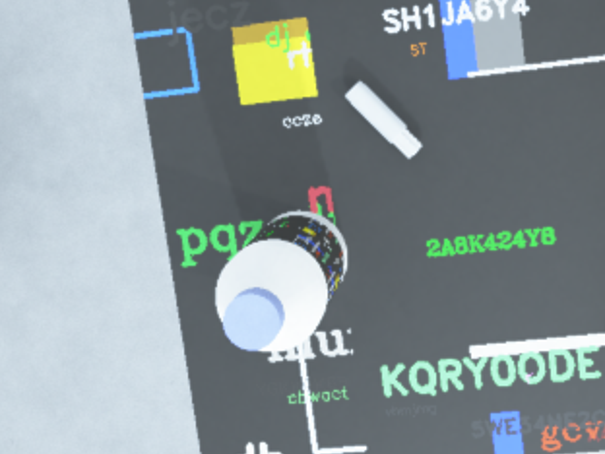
what depth is point x=324, y=354 at
a. 16.8 in
b. 26.5 in

b

Is point x=109, y=359 set back farther from the camera than the bottle at x=282, y=282?
a. Yes
b. No

a

How far does the camera sit from the plug at x=382, y=119?
a. 52.6 in
b. 24.4 in

b

Hey, which is nearer the camera, point x=99, y=123 or point x=375, y=321?
a. point x=375, y=321
b. point x=99, y=123

a

which is deeper point x=253, y=28 or point x=241, y=274
a. point x=253, y=28
b. point x=241, y=274

a

Check: point x=272, y=330 nearer than 50 in to camera?
a. Yes
b. No

a

